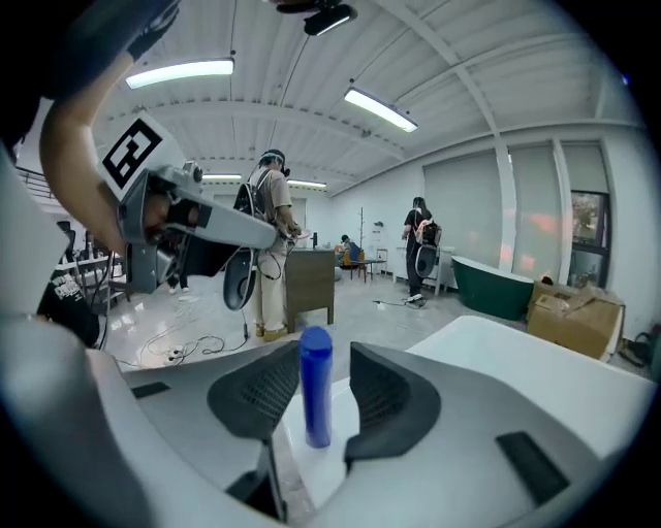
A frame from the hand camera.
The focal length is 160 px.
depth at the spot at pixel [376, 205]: 404 centimetres.
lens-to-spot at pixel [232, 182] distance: 416 centimetres.
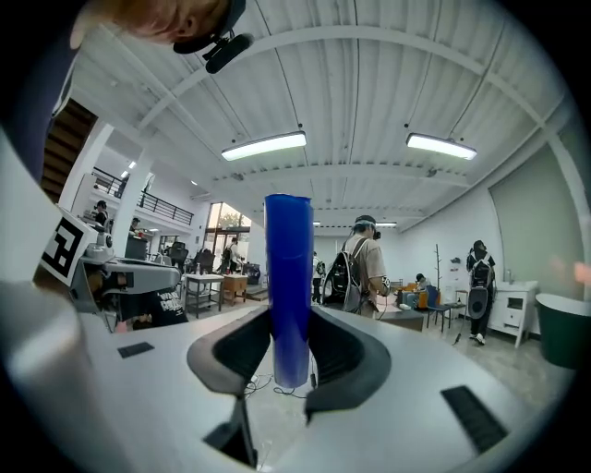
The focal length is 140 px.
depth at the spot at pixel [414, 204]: 313 centimetres.
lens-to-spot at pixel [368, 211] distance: 379 centimetres.
